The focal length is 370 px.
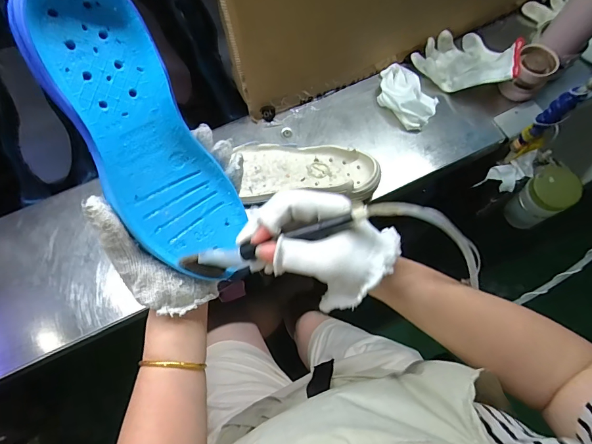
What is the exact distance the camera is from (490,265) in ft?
4.241

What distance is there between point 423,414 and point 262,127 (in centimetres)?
51.4

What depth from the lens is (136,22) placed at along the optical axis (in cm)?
26.6

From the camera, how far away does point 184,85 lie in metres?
0.713

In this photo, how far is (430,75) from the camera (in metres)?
0.661

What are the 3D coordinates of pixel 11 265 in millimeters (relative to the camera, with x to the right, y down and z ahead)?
(-439, 66, 569)

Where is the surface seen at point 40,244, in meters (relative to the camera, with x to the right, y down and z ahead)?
(-0.398, 0.034, 0.575)

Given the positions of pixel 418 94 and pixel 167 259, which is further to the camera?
pixel 418 94

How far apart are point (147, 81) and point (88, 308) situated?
0.401 meters

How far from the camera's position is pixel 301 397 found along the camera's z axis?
1.496ft

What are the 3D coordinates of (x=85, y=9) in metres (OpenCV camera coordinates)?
(-0.147, -0.148, 0.258)

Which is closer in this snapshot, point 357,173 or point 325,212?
point 325,212

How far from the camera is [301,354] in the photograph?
807 millimetres

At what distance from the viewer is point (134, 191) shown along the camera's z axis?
0.301 metres

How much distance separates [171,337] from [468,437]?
0.242 m

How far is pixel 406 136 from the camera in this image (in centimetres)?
63.4

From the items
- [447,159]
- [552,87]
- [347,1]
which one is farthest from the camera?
[552,87]

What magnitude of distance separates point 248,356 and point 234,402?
82 millimetres

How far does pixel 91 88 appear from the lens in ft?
0.878

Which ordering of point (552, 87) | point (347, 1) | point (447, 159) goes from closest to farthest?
point (347, 1)
point (447, 159)
point (552, 87)

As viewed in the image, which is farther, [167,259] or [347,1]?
[347,1]

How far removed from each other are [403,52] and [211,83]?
1.216 ft

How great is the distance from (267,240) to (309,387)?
0.843ft
